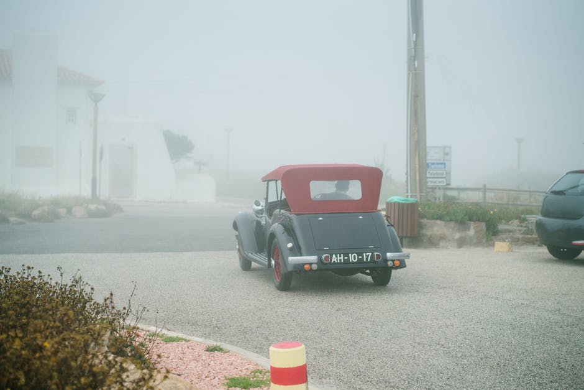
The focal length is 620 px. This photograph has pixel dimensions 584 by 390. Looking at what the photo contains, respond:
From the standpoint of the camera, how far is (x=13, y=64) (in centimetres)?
3500

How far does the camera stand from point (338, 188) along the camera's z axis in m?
8.97

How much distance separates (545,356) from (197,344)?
2959 mm

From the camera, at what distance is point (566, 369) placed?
4816mm

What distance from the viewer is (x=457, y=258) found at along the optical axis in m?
12.2

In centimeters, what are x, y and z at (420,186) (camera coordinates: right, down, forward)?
(326, -22, 1584)

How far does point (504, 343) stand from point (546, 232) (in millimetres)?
6120

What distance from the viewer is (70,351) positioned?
117 inches

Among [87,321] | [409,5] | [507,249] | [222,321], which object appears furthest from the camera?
[409,5]

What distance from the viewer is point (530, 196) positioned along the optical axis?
75.3ft

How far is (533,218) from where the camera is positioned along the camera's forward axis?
51.2 feet

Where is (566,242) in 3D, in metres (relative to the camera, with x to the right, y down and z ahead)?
(4.71, 0.82, 10.71)

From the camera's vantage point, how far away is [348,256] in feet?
26.6

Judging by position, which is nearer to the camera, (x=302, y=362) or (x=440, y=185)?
(x=302, y=362)

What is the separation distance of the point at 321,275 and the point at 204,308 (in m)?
3.20

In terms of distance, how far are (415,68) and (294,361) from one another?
13121 millimetres

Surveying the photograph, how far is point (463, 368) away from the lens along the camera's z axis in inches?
191

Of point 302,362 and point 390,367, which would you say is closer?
point 302,362

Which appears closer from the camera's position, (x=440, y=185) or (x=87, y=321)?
(x=87, y=321)

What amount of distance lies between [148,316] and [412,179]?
10.2 metres

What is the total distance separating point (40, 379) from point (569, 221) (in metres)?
9.78

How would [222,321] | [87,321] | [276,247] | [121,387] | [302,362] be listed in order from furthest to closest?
[276,247]
[222,321]
[87,321]
[302,362]
[121,387]

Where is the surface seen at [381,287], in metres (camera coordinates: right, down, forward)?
(1.26, 1.31, 8.83)
